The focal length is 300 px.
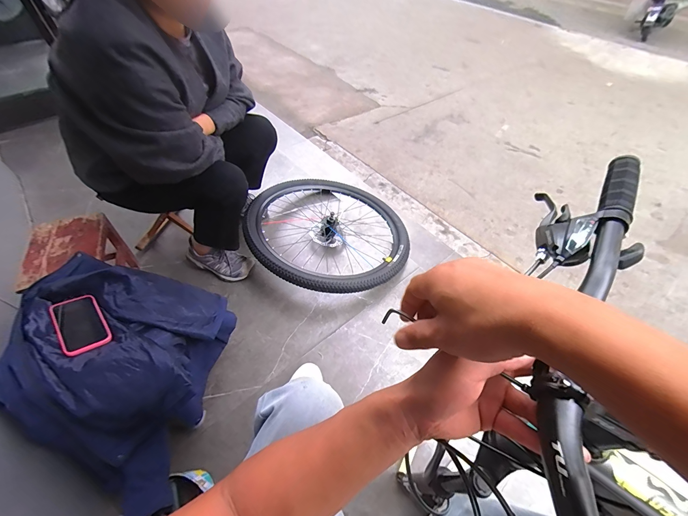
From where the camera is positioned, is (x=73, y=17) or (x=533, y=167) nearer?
(x=73, y=17)

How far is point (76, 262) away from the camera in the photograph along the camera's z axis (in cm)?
82.7

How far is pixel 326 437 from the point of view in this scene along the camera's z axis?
1.007 feet

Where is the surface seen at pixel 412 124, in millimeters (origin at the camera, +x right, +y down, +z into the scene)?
(507, -983, 2235)

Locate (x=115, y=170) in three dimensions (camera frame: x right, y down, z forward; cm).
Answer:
(-56.7, -21.6, 75.0)

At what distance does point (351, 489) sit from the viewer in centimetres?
29.7

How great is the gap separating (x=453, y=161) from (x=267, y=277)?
1535 millimetres

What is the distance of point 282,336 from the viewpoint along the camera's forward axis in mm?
1001

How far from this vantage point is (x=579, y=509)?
0.638 ft

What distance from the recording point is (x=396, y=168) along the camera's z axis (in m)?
1.961

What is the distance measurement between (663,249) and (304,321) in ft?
6.310

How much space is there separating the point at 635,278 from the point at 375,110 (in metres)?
1.949

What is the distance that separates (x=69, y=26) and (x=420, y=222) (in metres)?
1.502

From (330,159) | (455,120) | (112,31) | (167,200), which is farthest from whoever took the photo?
(455,120)

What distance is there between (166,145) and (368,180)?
4.382 ft

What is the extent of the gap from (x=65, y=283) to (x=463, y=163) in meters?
2.070

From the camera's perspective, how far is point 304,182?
4.360ft

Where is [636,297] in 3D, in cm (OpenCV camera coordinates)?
(138.2, 18.9, 143.3)

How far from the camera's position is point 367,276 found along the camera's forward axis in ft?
3.375

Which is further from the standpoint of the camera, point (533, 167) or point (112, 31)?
point (533, 167)

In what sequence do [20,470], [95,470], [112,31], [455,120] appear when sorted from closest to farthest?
1. [112,31]
2. [20,470]
3. [95,470]
4. [455,120]

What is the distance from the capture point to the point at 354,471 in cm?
29.5

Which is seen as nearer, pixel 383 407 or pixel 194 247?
pixel 383 407
